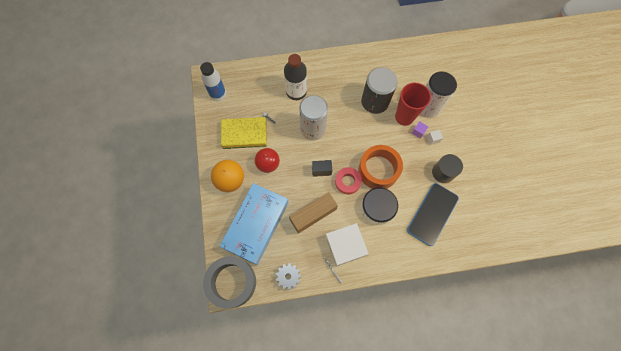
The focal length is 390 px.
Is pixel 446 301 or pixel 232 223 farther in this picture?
pixel 446 301

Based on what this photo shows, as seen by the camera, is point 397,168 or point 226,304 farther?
point 397,168

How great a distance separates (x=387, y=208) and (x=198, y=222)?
107.2cm

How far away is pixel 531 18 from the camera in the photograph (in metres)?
2.082

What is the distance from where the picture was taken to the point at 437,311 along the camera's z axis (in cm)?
162.8

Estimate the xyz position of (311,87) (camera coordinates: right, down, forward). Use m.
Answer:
(0.002, -0.236, 1.049)

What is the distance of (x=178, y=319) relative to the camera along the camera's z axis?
1611mm

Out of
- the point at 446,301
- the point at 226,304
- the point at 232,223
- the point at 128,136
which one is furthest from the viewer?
the point at 128,136

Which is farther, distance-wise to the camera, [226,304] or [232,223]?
[232,223]

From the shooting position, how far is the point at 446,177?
3.035 feet

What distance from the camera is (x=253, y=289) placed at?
862 millimetres

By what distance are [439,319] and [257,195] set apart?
110.5cm

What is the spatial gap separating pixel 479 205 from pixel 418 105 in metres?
0.285

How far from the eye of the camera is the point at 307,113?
890 mm

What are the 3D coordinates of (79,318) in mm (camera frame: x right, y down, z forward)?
(-950, 588, 1609)

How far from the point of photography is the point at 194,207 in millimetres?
1756

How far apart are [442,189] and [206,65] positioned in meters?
0.640

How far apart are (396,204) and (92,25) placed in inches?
77.06

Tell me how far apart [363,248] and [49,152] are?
1.667m

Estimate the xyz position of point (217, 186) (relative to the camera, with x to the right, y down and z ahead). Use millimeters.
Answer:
(-215, 26, 909)

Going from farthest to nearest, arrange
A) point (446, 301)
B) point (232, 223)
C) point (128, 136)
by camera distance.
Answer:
point (128, 136), point (446, 301), point (232, 223)

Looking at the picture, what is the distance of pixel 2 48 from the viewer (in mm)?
2003

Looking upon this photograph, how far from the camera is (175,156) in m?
1.829
